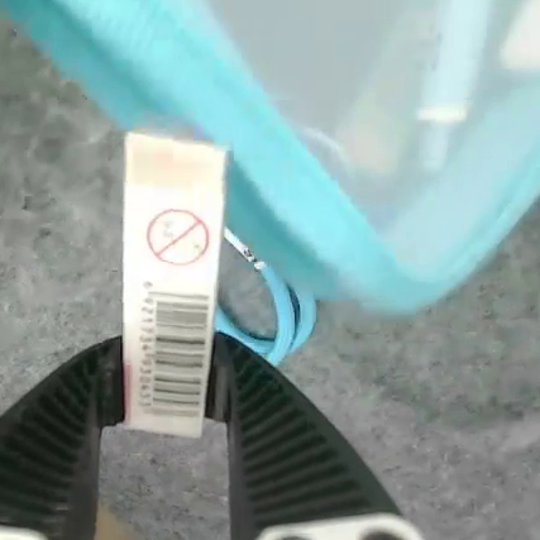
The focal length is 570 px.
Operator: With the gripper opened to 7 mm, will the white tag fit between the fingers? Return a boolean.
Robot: false
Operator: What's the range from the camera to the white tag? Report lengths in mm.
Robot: roughly 105 mm
